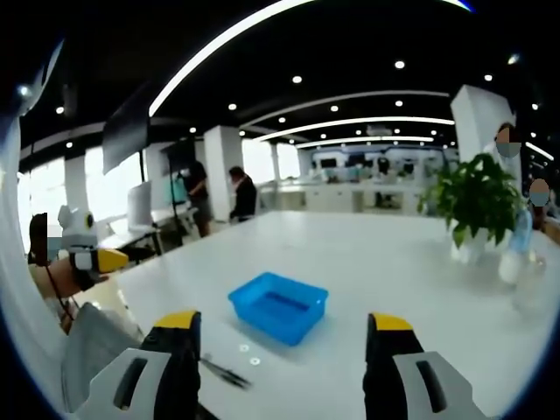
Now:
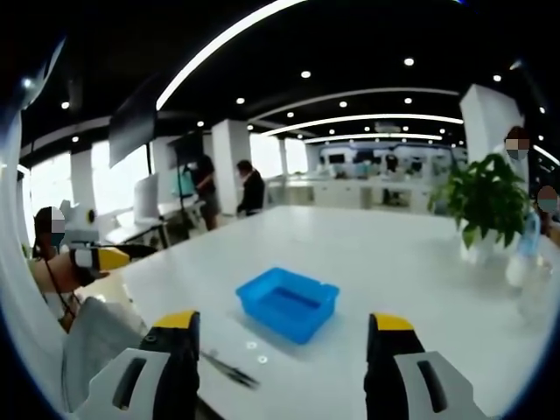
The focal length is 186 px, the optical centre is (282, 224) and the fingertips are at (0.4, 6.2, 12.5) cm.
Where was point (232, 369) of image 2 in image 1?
[225, 371]
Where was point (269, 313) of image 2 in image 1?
[261, 317]
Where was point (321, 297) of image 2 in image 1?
[311, 300]
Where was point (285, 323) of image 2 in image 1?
[276, 325]
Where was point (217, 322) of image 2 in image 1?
[211, 326]
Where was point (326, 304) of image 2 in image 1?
[316, 307]
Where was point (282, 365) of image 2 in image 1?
[274, 366]
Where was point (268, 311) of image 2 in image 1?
[260, 314]
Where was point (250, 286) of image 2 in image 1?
[242, 291]
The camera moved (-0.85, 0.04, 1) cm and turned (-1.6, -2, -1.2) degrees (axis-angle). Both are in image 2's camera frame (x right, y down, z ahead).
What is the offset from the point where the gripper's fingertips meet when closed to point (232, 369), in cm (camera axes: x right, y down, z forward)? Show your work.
Same point in image 1: (225, 371)
Lens distortion: too large to triangulate
Depth by eye ≈ 21.3 cm
Right of the camera ≈ -7.7 cm
Down from the camera ≈ 22.2 cm
From the fingertips = (right, down, depth) - fingertips = (-7.7, 22.2, 21.3) - (0.4, 6.2, 12.5) = (-8.1, 16.0, 8.8) cm
Between the fingers? no
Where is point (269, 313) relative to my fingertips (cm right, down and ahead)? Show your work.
Same point in image 1: (261, 317)
Lens distortion: small
With the camera's turn undone = (261, 317) rotated by (1.6, 2, 1.2) degrees = (266, 310)
Disparity in x = 266 - 269 = -3 px, too small to triangulate
Depth by eye ≈ 28.7 cm
Right of the camera ≈ -2.2 cm
Down from the camera ≈ 15.0 cm
From the fingertips = (right, down, depth) - fingertips = (-2.2, 15.0, 28.7) - (0.4, 6.2, 12.5) = (-2.6, 8.8, 16.2) cm
Between the fingers? no
